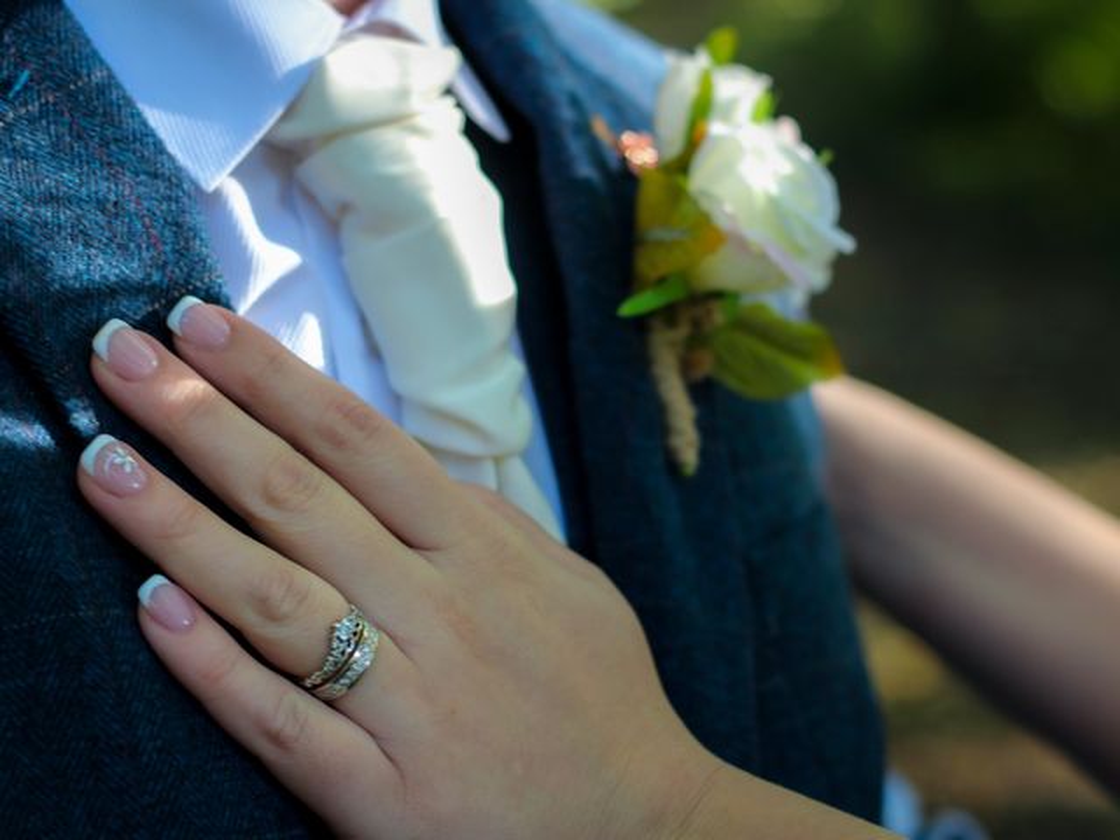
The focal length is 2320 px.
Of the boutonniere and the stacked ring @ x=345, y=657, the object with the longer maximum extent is the boutonniere.
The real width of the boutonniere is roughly 54mm.
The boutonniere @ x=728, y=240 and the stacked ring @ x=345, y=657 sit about 150mm from each other.
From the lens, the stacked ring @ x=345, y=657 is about 494mm away.
